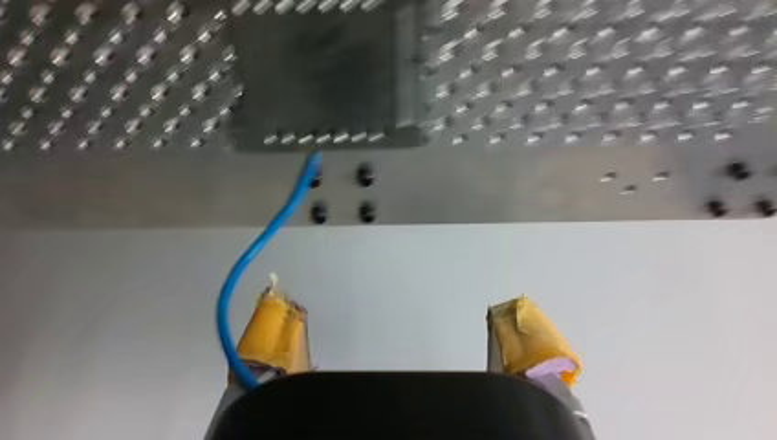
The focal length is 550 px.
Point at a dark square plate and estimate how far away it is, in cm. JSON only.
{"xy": [321, 83], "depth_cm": 26.9}
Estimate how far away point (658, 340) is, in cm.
45.9
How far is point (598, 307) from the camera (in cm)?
42.1
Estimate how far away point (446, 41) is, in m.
0.253
